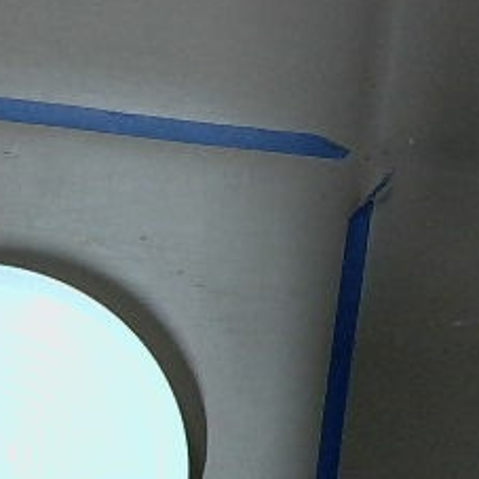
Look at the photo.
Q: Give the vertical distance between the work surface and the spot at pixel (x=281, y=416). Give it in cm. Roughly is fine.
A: Approximately 0 cm.
